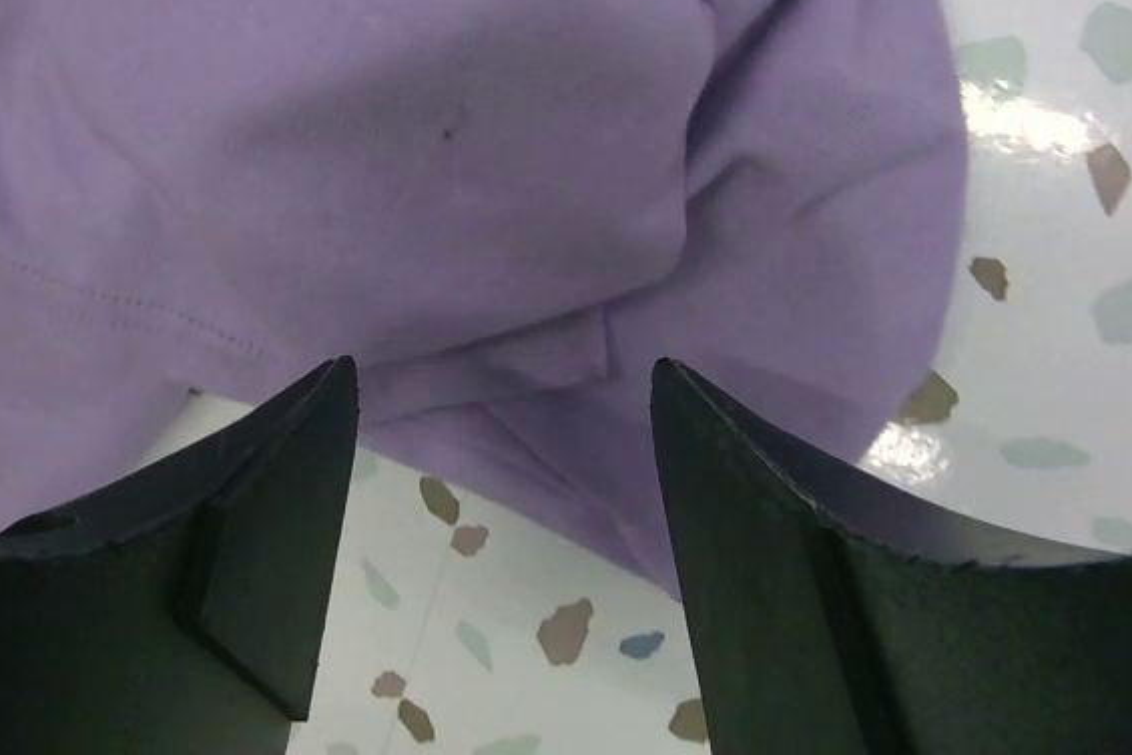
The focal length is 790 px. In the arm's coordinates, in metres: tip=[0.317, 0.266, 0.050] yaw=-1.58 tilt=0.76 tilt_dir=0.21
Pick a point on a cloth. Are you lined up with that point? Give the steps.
Cloth: at (522, 97)
Spot straight below the gripper: (529, 348)
Error right in the picture ~ 0.006 m
Error up in the picture ~ 0.051 m
Picture right, in the arm's axes = (cos(yaw), sin(yaw)) = (cos(-1.58), sin(-1.58)) = (-0.009, -1.000)
Picture up, in the arm's axes = (-sin(yaw), cos(yaw)) = (1.000, -0.009)
Move = error right * picture right + error up * picture up = 0.006 * (-0.009, -1.000) + 0.051 * (1.000, -0.009) = (0.051, -0.006) m
Target = tip + move = (0.317, 0.266) + (0.051, -0.006) = (0.368, 0.260) m
Distance to move = sqrt(0.051**2 + (-0.006)**2) = 0.051 m
Lined up (within 0.02 m)? 0.051 >= 0.02, so no
